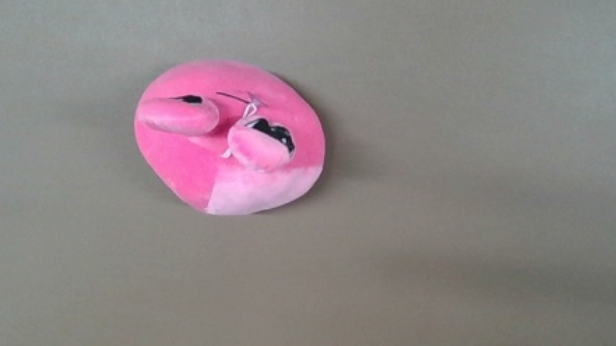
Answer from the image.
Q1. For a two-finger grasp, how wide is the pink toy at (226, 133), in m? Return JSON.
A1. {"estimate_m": 0.172}

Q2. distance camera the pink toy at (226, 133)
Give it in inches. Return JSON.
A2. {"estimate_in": 18.0}

